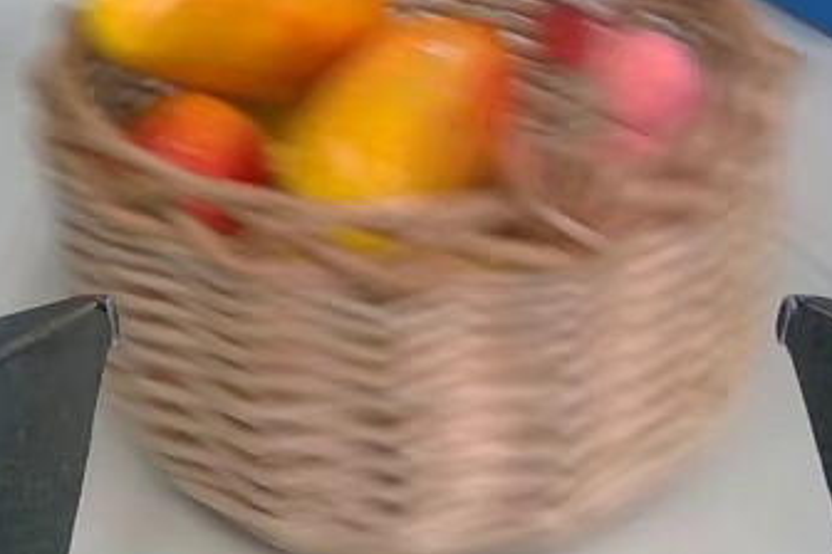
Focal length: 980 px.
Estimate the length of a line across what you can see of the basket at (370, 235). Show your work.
True size ≈ 15.8 cm
Edges: (72, 270), (776, 189)
Apparent size = √((776 - 72)² + (270 - 189)²) = 709 px
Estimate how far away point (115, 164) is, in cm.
20.6
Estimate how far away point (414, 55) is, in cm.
24.9
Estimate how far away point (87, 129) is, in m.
0.209
